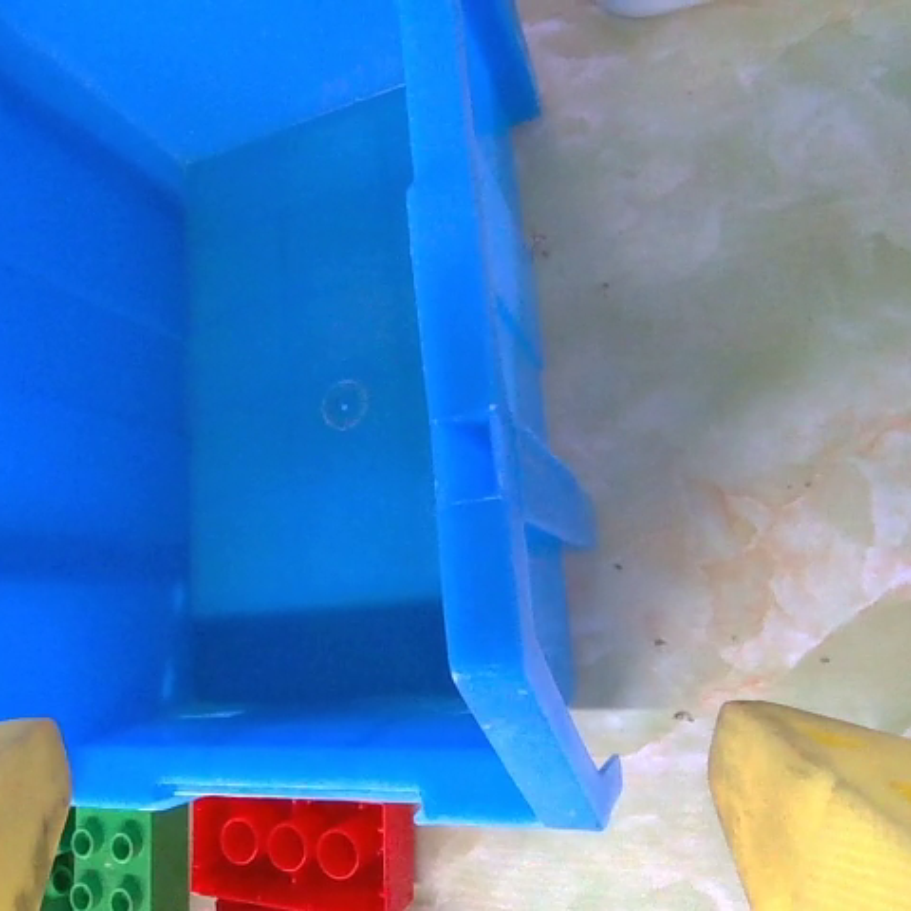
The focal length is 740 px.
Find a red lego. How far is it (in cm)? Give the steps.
Pixel: (289, 855)
Opposite edges: (194, 853), (412, 860)
Size in pixels = sqrt((412 - 194)^2 + (860 - 853)^2) = 218 px
Physical size: about 6.6 cm
Distance = focal length * physical size / size in pixels = 740 * 6.6 / 218 = 22.4 cm
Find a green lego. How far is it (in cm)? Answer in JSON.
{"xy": [130, 855], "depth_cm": 22.6}
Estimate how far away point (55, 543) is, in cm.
20.6
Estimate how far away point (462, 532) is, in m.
0.111
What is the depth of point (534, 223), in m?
0.231
